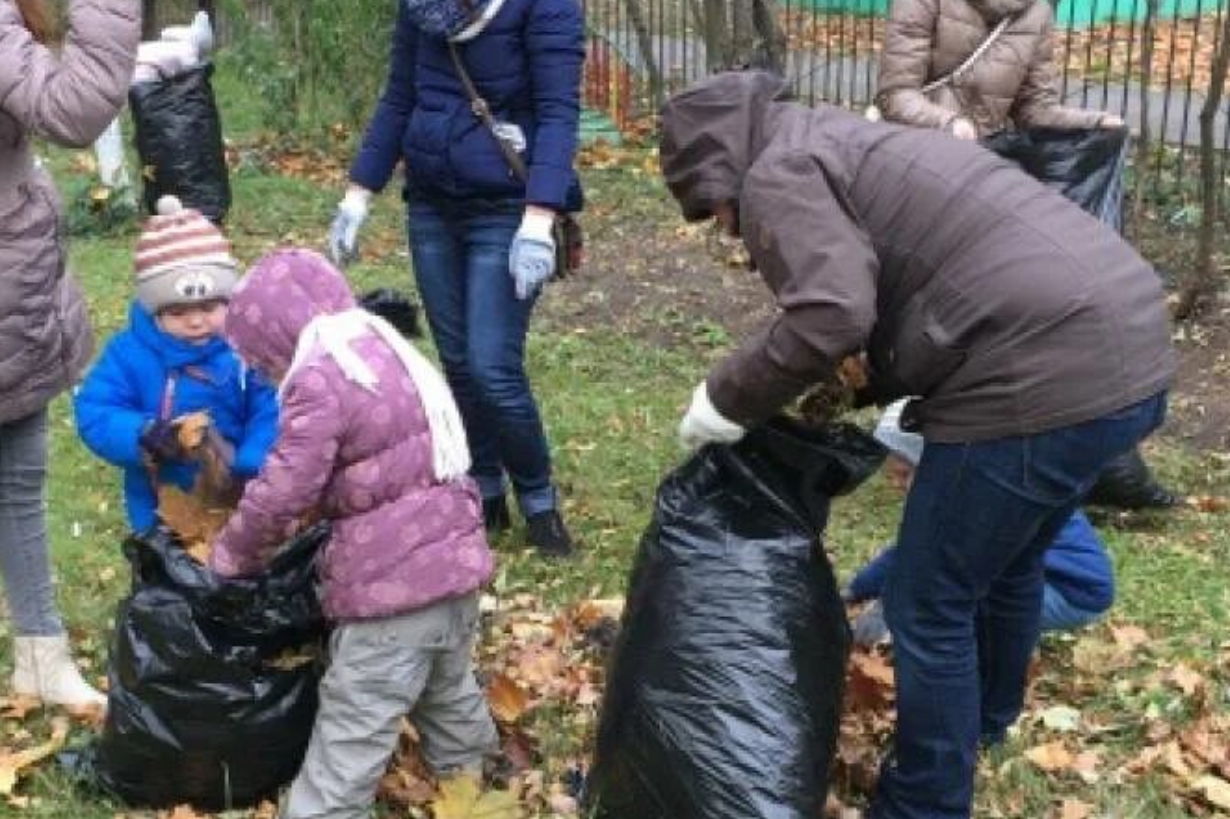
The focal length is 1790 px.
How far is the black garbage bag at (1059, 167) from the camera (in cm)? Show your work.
Endpoints: (986, 142), (1127, 142)
Real size ~ 37.1 cm
Apparent size = 1127 - 986 = 141 px
Depth = focal length * real size / apparent size = 1790 * 37.1 / 141 = 471.0 cm
